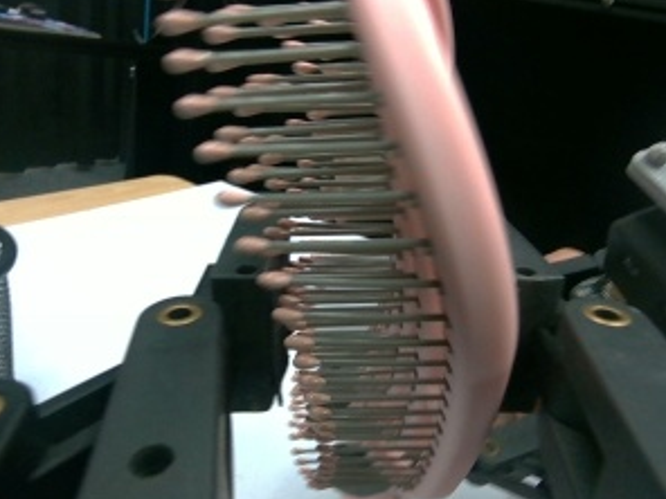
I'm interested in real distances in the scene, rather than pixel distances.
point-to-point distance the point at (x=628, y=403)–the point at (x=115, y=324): 33.0 cm.
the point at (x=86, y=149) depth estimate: 234.5 cm.
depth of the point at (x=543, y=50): 99.4 cm.
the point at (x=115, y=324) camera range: 33.0 cm.
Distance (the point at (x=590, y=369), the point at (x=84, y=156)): 263.9 cm.
